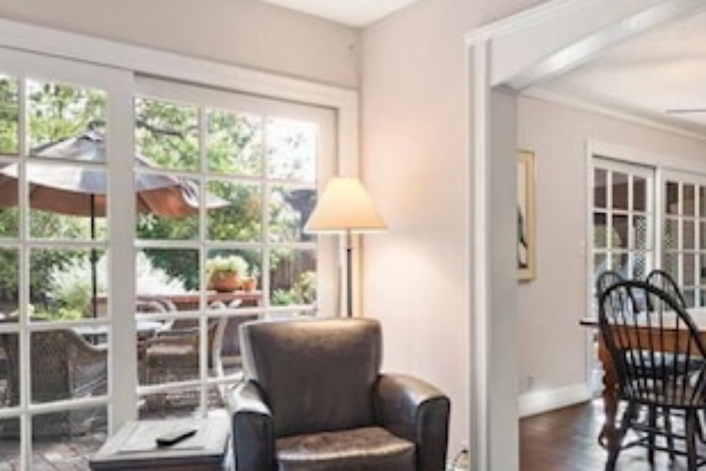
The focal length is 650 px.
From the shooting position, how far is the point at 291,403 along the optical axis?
2.82 m

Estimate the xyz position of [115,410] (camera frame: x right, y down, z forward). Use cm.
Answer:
(-107, 80, 303)

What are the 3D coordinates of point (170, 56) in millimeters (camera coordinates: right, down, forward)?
(-848, -840, 3194)

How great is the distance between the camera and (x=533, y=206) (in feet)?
15.5

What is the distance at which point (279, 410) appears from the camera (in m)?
2.79

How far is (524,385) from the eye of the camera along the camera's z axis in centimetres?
466

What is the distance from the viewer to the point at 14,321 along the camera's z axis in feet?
9.31

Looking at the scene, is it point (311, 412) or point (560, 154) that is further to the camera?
point (560, 154)

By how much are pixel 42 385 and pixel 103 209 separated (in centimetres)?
80

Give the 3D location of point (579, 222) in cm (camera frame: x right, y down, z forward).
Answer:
(181, -10, 508)

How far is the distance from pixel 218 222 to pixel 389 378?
1.20m

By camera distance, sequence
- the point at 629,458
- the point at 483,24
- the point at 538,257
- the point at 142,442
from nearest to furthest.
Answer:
1. the point at 142,442
2. the point at 483,24
3. the point at 629,458
4. the point at 538,257

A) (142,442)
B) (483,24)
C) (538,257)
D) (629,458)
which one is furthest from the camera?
(538,257)

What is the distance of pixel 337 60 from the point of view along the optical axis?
3.73m

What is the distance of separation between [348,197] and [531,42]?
108 centimetres

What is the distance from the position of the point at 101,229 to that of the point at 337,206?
41.9 inches

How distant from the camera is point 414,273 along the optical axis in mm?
3362

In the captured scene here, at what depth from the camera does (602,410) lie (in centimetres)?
471

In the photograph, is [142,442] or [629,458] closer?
[142,442]

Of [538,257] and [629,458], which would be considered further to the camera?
[538,257]

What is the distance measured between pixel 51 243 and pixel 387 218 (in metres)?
1.62

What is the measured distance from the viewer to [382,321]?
11.7ft

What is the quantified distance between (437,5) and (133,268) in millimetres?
1938
